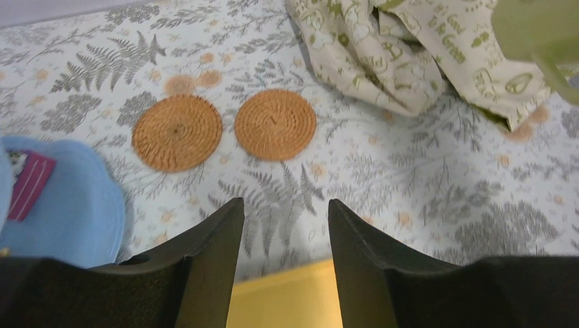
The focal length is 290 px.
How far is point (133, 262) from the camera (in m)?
0.071
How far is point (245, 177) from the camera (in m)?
0.333
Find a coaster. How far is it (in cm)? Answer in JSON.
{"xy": [177, 130], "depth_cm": 35.3}
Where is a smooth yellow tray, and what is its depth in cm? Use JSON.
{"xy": [288, 300], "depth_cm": 27.0}
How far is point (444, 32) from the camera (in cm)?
35.5
